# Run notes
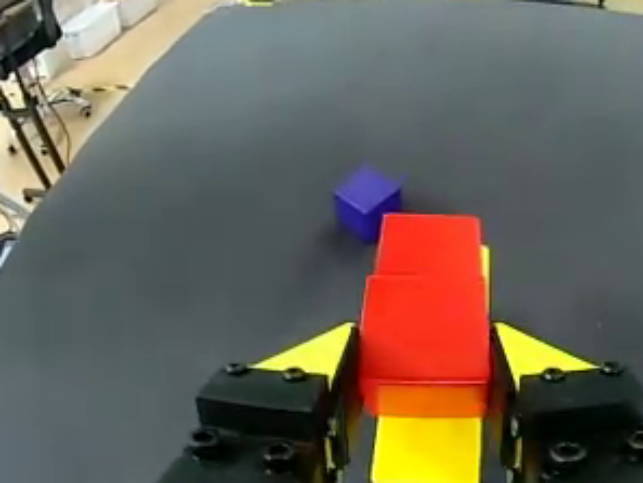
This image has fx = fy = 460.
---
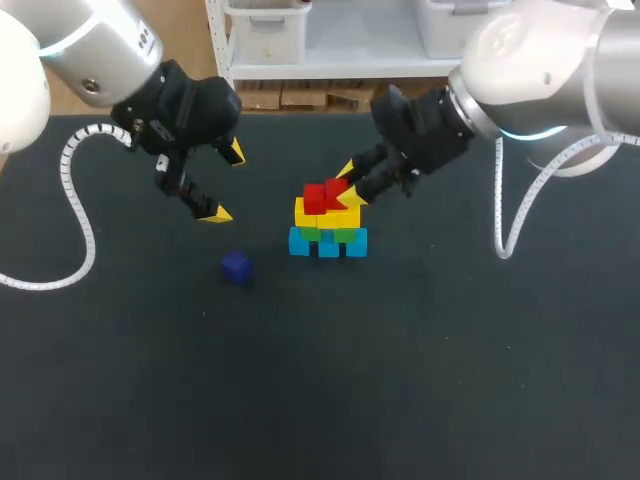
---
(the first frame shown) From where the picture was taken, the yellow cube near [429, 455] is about 12 cm away.
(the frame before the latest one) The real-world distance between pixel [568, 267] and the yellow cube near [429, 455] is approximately 18 cm.
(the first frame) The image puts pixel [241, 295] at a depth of 28 cm.
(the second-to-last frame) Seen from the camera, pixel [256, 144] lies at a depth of 38 cm.
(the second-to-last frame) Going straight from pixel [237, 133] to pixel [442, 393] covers 33 cm.
